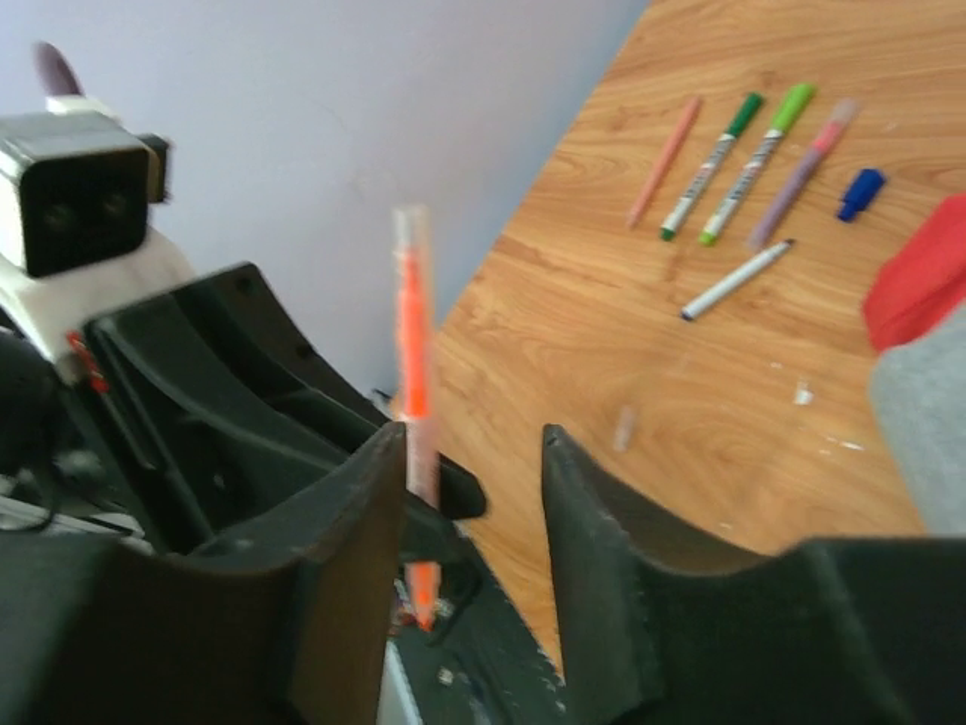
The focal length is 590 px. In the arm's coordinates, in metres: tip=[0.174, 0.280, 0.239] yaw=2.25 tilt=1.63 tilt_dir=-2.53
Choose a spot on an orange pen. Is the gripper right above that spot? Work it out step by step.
Orange pen: pixel (414, 331)
Going straight down, the gripper lands at: (843, 656)
Offset right in the picture: about 0.006 m (measured in the arm's xy plane; from this camera angle, the point appears left of the landing spot)
Offset up in the picture: about 0.019 m
Picture right, in the arm's axes = (cos(yaw), sin(yaw)) = (cos(2.25), sin(2.25)) = (-0.628, 0.778)
Picture up, in the arm's axes = (-sin(yaw), cos(yaw)) = (-0.778, -0.628)
Move = offset right * picture right + offset up * picture up = 0.006 * (-0.628, 0.778) + 0.019 * (-0.778, -0.628) = (-0.019, -0.007) m
New position = tip + move = (0.174, 0.280) + (-0.019, -0.007) = (0.155, 0.273) m
Distance to move = sqrt((-0.019)^2 + (-0.007)^2) = 0.02025 m
Lined up (within 0.02 m)? 0.02025 >= 0.02, so no
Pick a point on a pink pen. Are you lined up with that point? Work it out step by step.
Pink pen: pixel (847, 109)
Going straight down, the gripper lands at: (843, 656)
Offset right in the picture: about 0.149 m
Offset up in the picture: about 0.313 m
Picture right, in the arm's axes = (cos(yaw), sin(yaw)) = (cos(2.25), sin(2.25)) = (-0.628, 0.778)
Picture up, in the arm's axes = (-sin(yaw), cos(yaw)) = (-0.778, -0.628)
Move = offset right * picture right + offset up * picture up = 0.149 * (-0.628, 0.778) + 0.313 * (-0.778, -0.628) = (-0.337, -0.081) m
New position = tip + move = (0.174, 0.280) + (-0.337, -0.081) = (-0.163, 0.199) m
Distance to move = sqrt((-0.337)^2 + (-0.081)^2) = 0.347 m
Lined up (within 0.02 m)? 0.347 >= 0.02, so no
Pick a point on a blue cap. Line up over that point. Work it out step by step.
Blue cap: pixel (870, 180)
Going straight down, the gripper lands at: (843, 656)
Offset right in the picture: about 0.130 m
Offset up in the picture: about 0.236 m
Picture right, in the arm's axes = (cos(yaw), sin(yaw)) = (cos(2.25), sin(2.25)) = (-0.628, 0.778)
Picture up, in the arm's axes = (-sin(yaw), cos(yaw)) = (-0.778, -0.628)
Move = offset right * picture right + offset up * picture up = 0.130 * (-0.628, 0.778) + 0.236 * (-0.778, -0.628) = (-0.265, -0.047) m
New position = tip + move = (0.174, 0.280) + (-0.265, -0.047) = (-0.091, 0.233) m
Distance to move = sqrt((-0.265)^2 + (-0.047)^2) = 0.269 m
Lined up before the move (within 0.02 m)? 0.269 >= 0.02, so no
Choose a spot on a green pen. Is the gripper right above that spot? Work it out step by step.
Green pen: pixel (800, 94)
Going straight down, the gripper lands at: (843, 656)
Offset right in the picture: about 0.136 m (measured in the arm's xy plane; from this camera angle, the point appears left of the landing spot)
Offset up in the picture: about 0.358 m
Picture right, in the arm's axes = (cos(yaw), sin(yaw)) = (cos(2.25), sin(2.25)) = (-0.628, 0.778)
Picture up, in the arm's axes = (-sin(yaw), cos(yaw)) = (-0.778, -0.628)
Move = offset right * picture right + offset up * picture up = 0.136 * (-0.628, 0.778) + 0.358 * (-0.778, -0.628) = (-0.364, -0.119) m
New position = tip + move = (0.174, 0.280) + (-0.364, -0.119) = (-0.190, 0.161) m
Distance to move = sqrt((-0.364)^2 + (-0.119)^2) = 0.383 m
Lined up (within 0.02 m)? 0.383 >= 0.02, so no
